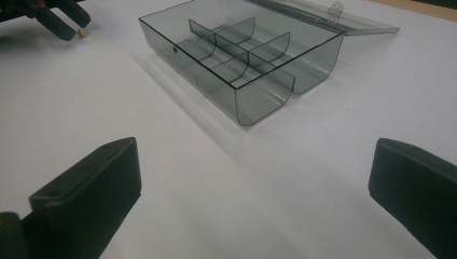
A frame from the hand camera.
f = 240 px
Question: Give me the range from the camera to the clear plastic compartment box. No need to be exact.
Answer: approximately 9 inches

